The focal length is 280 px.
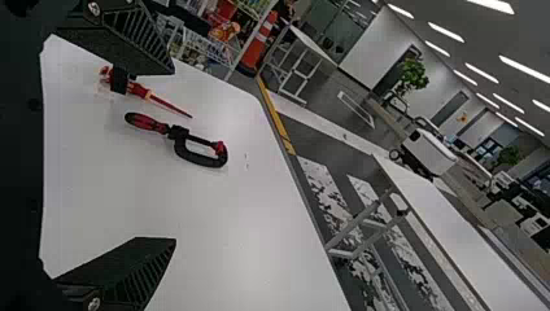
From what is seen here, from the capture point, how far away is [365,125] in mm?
5589

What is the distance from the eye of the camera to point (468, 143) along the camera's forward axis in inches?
316.75

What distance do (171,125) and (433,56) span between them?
8.68 m

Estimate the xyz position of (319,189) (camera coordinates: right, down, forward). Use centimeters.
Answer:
(34.6, 30.6, 242.7)

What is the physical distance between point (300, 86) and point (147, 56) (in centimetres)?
450.6

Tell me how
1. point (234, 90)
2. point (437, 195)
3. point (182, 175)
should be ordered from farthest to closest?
point (437, 195) → point (234, 90) → point (182, 175)

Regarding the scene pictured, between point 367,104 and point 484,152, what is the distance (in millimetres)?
3649

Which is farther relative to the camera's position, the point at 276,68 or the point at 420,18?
the point at 420,18

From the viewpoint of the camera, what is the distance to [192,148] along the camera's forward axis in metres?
0.58

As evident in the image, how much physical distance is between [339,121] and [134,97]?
167.03 inches

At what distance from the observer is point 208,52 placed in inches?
54.51

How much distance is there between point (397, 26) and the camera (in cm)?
738.7

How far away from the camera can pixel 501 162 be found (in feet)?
25.41

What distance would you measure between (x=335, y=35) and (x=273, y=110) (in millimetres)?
5100

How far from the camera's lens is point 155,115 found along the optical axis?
0.59 meters

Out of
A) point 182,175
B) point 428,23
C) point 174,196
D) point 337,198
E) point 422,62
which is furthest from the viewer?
point 422,62

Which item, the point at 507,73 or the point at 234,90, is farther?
the point at 507,73

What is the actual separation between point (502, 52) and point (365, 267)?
5.70 m

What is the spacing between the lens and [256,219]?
52.8cm

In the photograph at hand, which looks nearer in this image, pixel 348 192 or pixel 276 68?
pixel 348 192

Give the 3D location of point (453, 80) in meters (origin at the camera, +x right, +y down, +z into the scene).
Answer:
(4.877, -2.061, 7.844)

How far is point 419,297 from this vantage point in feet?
6.79

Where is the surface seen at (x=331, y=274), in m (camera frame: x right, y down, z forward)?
(0.099, 0.229, 0.535)
